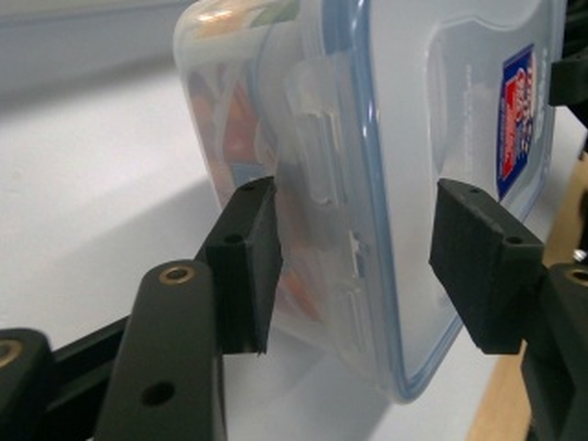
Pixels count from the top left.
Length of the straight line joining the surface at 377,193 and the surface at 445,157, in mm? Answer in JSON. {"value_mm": 53}
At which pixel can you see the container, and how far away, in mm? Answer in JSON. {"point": [419, 118], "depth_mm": 111}
